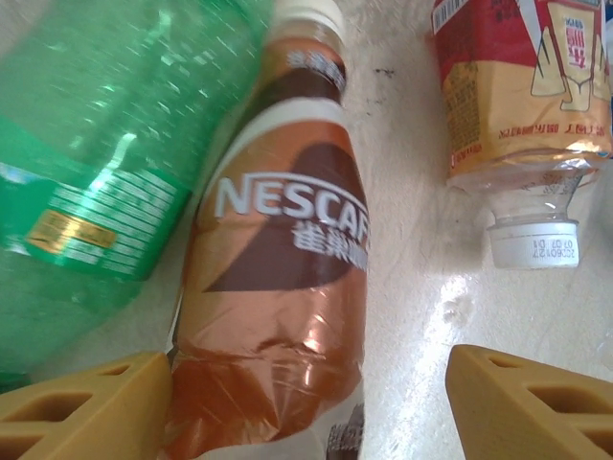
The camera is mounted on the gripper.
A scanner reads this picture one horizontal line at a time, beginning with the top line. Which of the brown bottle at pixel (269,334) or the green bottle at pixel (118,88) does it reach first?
The green bottle
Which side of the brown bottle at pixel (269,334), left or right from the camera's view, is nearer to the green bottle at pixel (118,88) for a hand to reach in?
Left
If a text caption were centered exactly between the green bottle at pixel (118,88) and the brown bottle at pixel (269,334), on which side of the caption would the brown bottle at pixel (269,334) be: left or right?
Right
